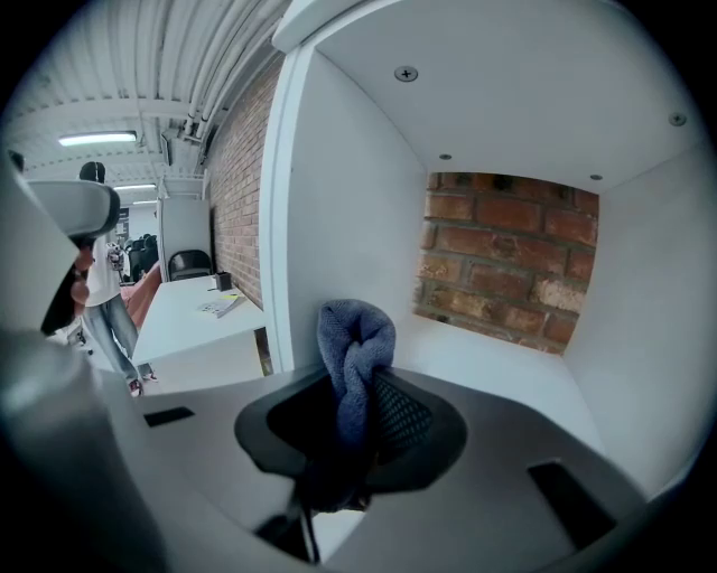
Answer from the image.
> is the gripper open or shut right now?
closed on something
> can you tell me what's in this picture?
a gripper holds a bunched blue cloth in front of a white cubby with a brick wall showing through its back, while a person stands near a white table off to the left.
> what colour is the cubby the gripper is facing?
white
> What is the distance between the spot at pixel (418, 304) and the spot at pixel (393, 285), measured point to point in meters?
0.195
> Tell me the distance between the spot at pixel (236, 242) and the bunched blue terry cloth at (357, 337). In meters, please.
1.265
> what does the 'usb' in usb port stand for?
universal serial bus
